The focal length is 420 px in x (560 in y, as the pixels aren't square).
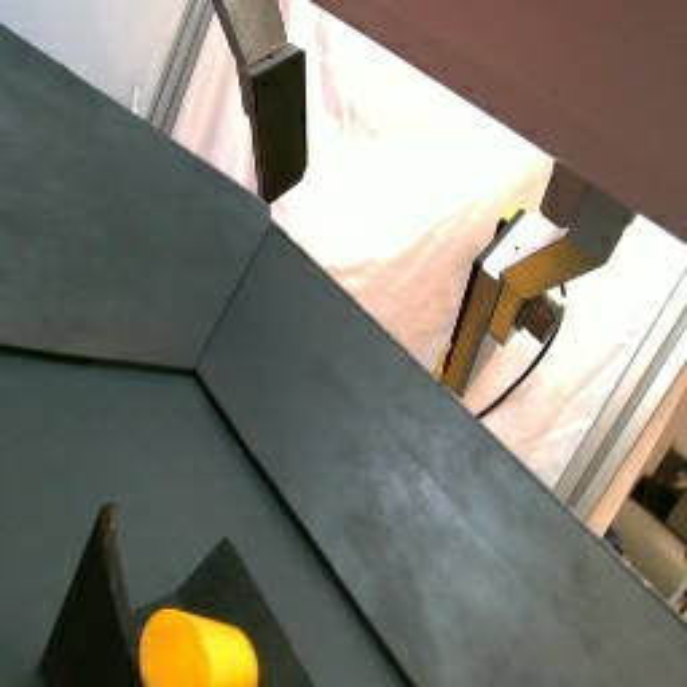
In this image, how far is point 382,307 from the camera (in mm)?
606

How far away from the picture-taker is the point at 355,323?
0.529m

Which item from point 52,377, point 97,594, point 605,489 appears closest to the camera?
point 97,594

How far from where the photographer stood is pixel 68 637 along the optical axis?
0.193 metres

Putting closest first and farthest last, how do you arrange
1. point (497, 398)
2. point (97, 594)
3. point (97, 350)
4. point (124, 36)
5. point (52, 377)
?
point (97, 594)
point (52, 377)
point (97, 350)
point (497, 398)
point (124, 36)

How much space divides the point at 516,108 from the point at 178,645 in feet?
0.566

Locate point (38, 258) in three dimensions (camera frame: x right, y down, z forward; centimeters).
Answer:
(-25.4, -5.6, 35.6)

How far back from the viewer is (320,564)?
1.271ft

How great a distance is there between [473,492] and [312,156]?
0.480m

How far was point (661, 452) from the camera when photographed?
10.135 ft

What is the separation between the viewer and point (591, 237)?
0.083 metres

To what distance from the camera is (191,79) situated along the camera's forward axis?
914 mm

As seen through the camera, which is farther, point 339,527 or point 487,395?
point 487,395

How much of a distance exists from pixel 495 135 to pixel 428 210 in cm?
11.3

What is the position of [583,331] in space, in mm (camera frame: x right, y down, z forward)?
(296, -14, 498)

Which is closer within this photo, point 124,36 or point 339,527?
point 339,527

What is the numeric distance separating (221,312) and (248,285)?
1.95 inches

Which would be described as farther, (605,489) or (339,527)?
(605,489)

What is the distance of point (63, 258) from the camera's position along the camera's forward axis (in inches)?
14.71

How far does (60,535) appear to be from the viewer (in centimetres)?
25.5

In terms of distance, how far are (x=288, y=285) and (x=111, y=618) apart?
0.412 metres

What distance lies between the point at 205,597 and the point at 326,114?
0.600 m

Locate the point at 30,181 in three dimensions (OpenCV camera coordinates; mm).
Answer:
(-261, -107, 357)
